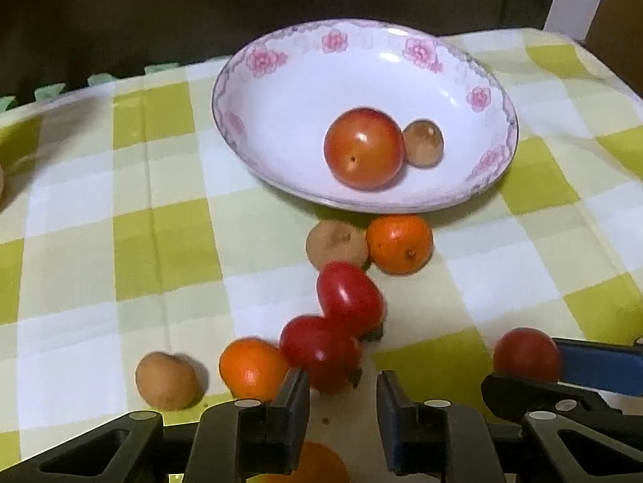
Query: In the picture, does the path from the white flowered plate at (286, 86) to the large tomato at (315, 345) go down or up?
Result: down
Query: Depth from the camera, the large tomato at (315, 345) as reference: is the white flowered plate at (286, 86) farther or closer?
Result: farther
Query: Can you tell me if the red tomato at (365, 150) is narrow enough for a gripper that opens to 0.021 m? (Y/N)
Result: N.
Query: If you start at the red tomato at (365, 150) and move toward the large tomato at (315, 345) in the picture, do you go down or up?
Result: down
